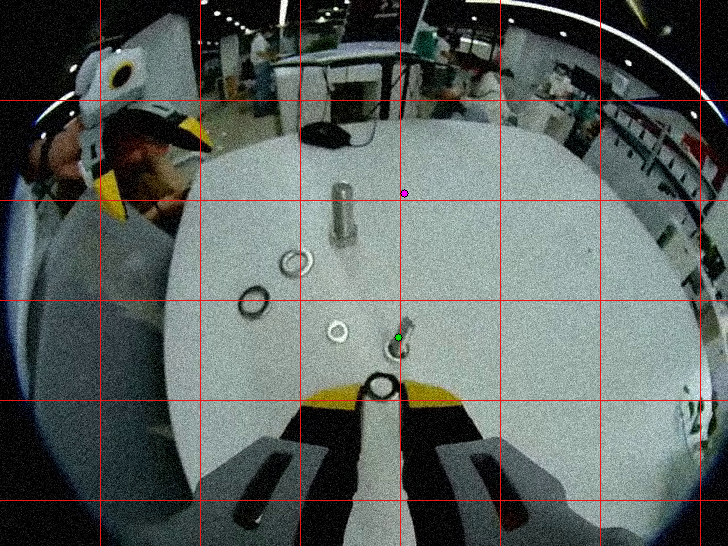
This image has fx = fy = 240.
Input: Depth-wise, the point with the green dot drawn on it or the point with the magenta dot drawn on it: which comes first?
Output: The point with the green dot drawn on it
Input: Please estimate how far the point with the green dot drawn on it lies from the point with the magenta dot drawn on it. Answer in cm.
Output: 21.7 centimeters
